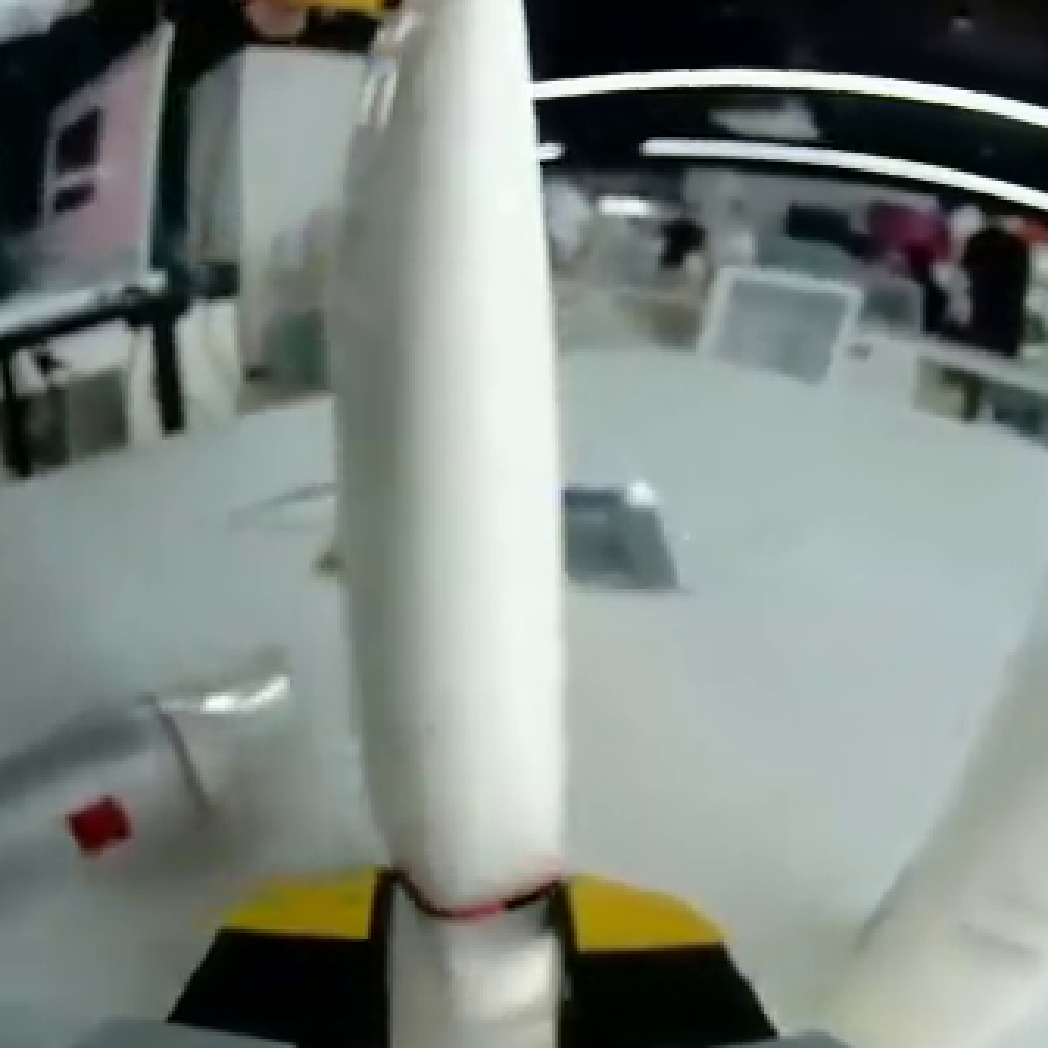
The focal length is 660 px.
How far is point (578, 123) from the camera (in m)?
3.602
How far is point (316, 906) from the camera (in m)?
0.094
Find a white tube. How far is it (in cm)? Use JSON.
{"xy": [444, 338], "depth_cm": 8.0}
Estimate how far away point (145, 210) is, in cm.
46.8
